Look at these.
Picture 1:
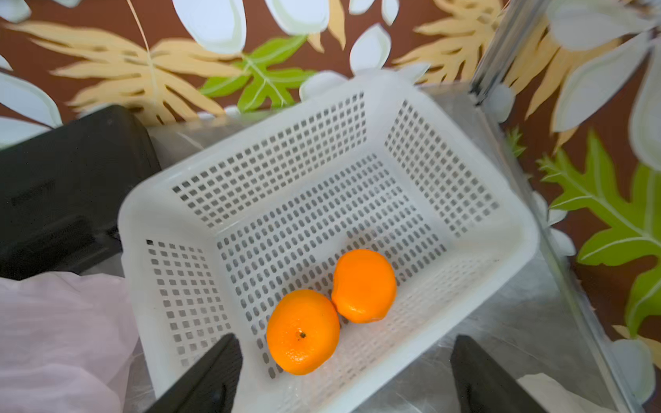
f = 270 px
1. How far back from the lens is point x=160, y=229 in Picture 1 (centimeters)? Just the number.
28.7
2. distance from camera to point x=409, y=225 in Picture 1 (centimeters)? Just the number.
35.9
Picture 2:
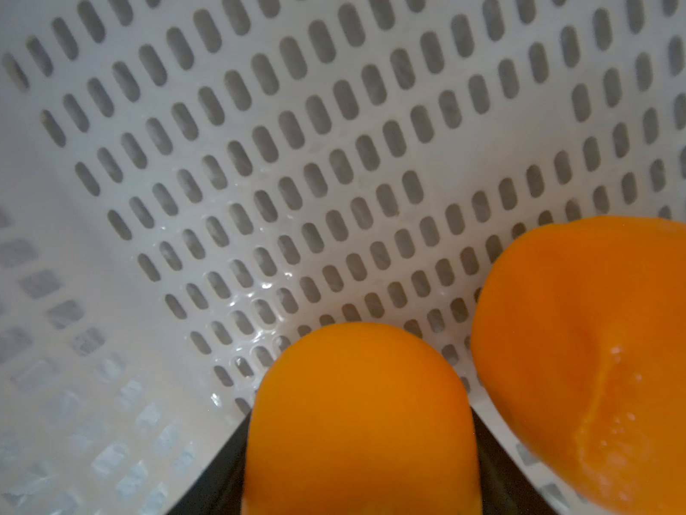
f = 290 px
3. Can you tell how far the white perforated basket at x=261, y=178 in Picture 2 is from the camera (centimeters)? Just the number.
9.3
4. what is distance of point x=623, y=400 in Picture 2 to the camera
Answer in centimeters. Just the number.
5.7
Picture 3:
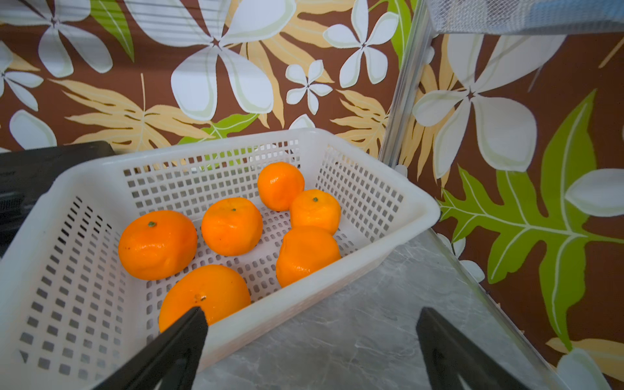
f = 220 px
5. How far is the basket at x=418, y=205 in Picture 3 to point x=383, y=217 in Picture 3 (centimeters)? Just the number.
5.1
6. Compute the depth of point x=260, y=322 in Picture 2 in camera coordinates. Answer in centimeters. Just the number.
10.8
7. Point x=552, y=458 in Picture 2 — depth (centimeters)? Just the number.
7.0
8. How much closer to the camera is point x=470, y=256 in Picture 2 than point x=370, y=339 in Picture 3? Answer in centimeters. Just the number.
12.7
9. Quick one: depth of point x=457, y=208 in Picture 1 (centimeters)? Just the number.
31.8
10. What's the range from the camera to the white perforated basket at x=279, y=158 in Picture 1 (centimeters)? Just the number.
33.9
